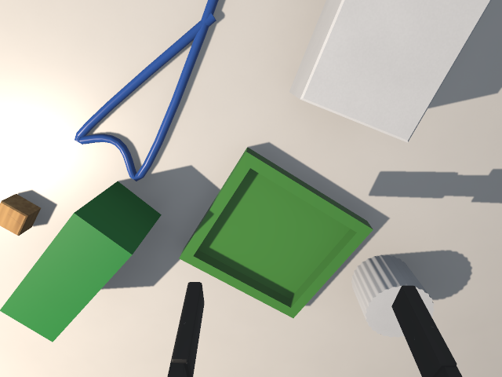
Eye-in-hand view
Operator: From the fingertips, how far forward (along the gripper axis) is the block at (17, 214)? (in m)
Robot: Still 0.071 m.
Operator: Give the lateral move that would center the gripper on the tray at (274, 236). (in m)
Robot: It's 0.005 m left.
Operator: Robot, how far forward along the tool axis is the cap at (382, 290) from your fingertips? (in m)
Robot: Close to 0.037 m.
